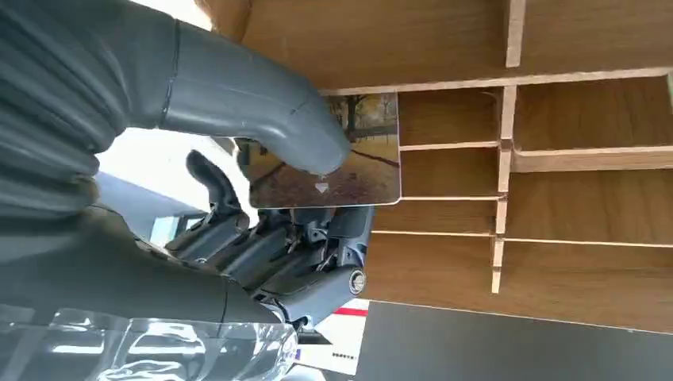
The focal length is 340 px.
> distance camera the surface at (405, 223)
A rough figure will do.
20 centimeters
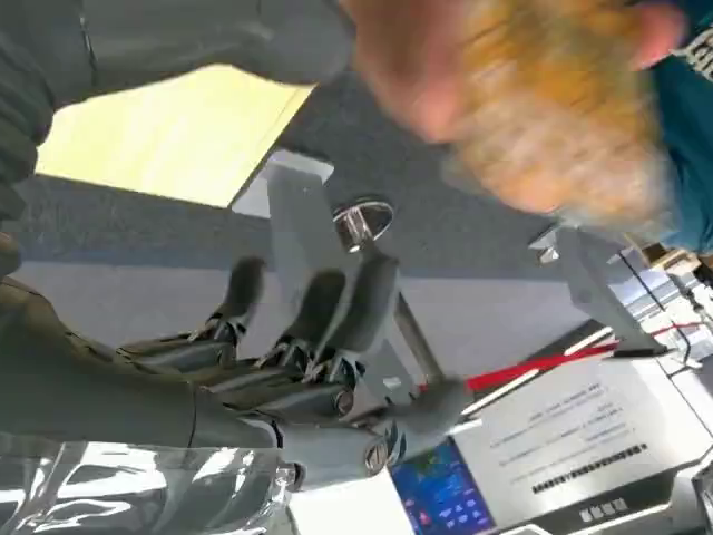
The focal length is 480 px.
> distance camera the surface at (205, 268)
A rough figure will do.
206 centimeters
